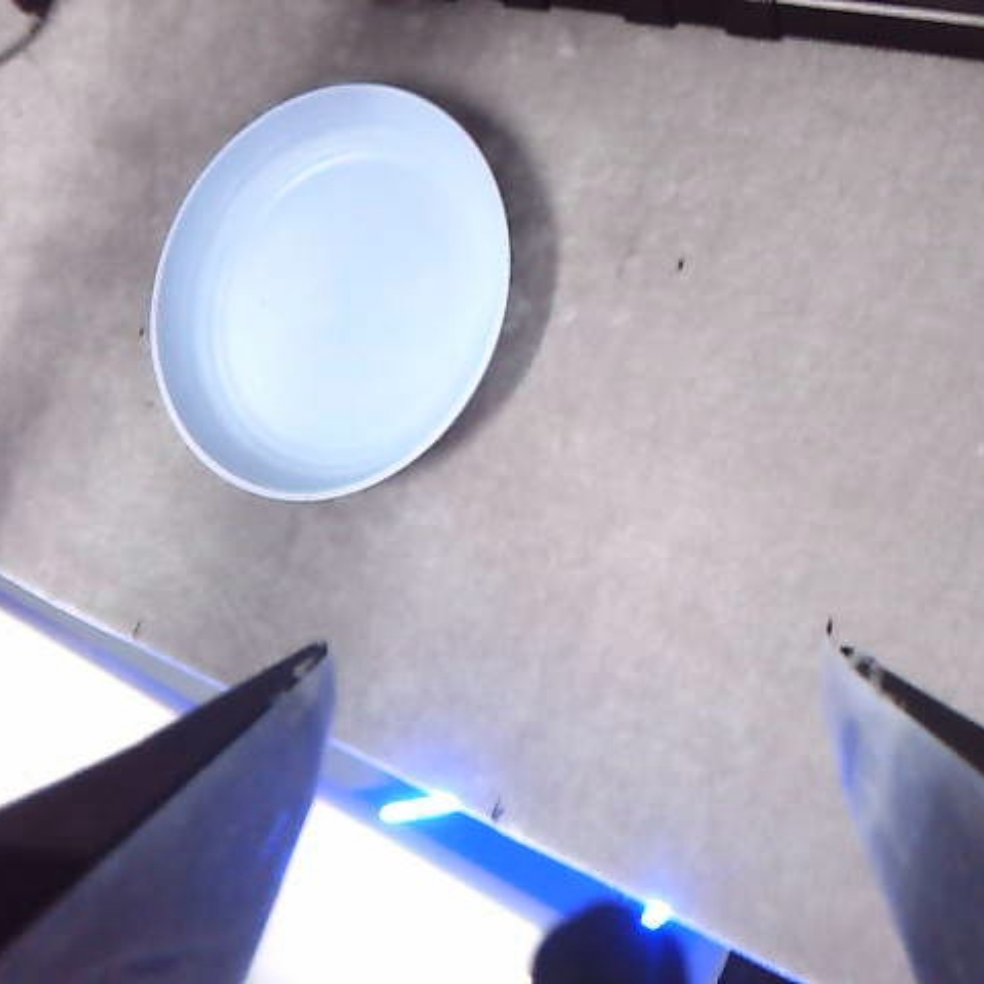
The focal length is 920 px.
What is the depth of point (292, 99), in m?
0.488
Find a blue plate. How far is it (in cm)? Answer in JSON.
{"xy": [331, 288], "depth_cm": 45.9}
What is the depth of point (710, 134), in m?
0.404
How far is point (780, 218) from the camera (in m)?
0.388
